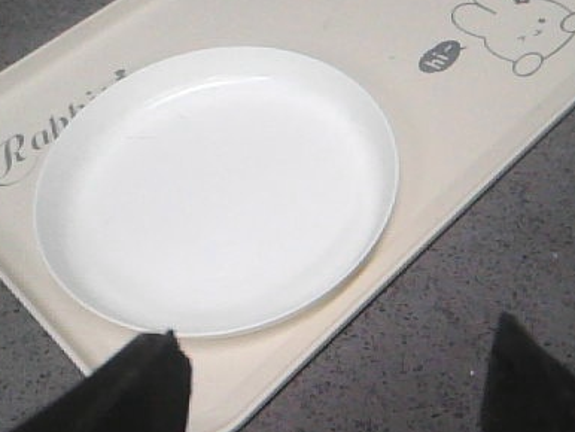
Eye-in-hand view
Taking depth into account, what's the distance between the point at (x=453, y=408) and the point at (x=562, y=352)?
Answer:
Approx. 5.6 cm.
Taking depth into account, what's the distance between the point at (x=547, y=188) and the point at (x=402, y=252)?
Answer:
Approx. 8.4 cm.
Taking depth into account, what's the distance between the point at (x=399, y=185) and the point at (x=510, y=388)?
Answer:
Approx. 27.5 cm.
